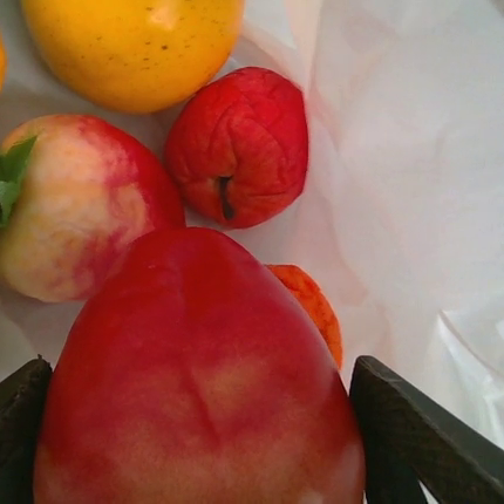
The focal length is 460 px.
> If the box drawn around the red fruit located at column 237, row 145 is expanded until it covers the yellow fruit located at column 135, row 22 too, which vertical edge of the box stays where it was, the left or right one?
Right.
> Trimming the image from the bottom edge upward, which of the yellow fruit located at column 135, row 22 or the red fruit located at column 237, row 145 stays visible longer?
The yellow fruit.
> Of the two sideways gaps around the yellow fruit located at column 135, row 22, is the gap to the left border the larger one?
No.
